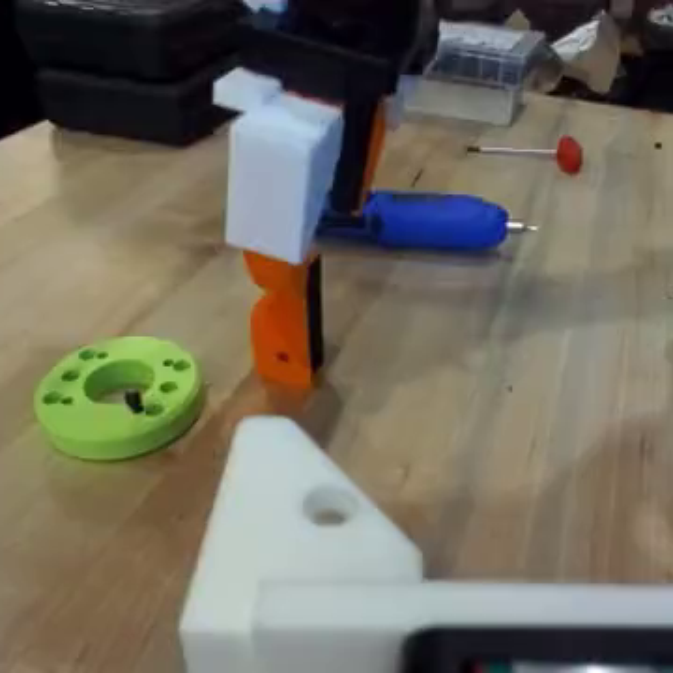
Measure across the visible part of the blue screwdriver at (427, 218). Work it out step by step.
Physical size ≈ 4.3 cm
Edges: (426, 247), (428, 193)
Size in pixels = √((428 − 426)² + (247 − 193)²) = 54 px
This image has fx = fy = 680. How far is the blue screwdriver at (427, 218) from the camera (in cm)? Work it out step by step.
Distance = focal length × physical size / size in pixels = 680 × 4.3 / 54 = 54.1 cm
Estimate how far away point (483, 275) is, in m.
0.54
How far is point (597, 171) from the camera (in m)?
0.72
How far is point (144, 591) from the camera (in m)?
0.30
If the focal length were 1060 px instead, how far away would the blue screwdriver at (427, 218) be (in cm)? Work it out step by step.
Distance = focal length × physical size / size in pixels = 1060 × 4.3 / 54 = 84.4 cm
